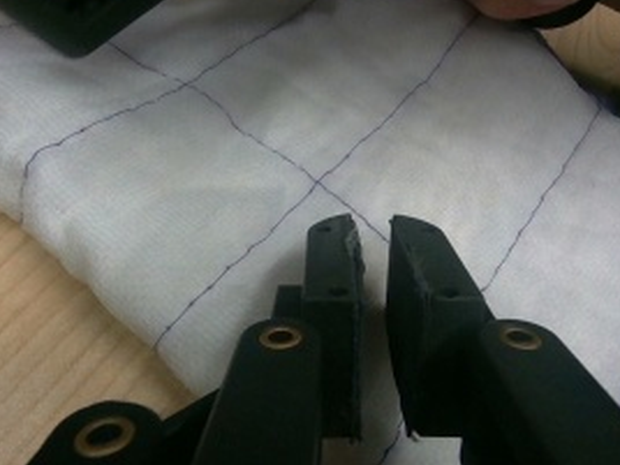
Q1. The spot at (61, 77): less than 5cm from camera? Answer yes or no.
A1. No.

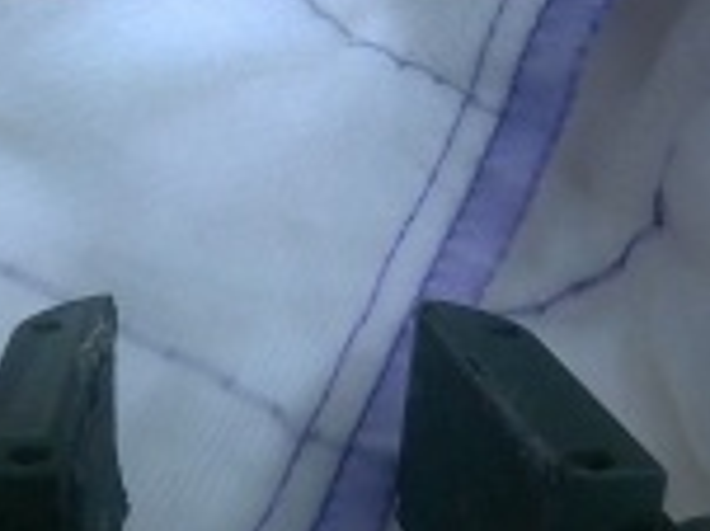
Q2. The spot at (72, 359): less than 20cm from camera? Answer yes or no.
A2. Yes.

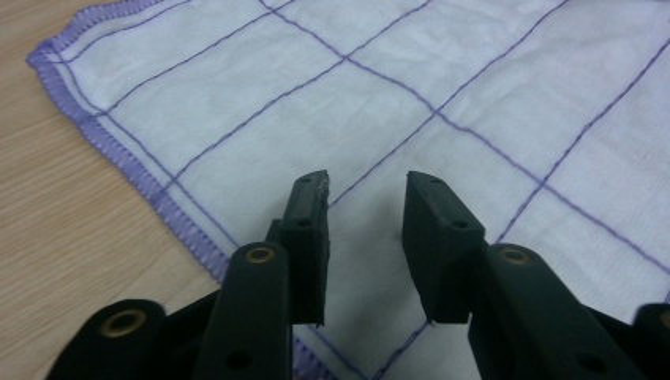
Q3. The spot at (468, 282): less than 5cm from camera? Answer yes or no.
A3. No.

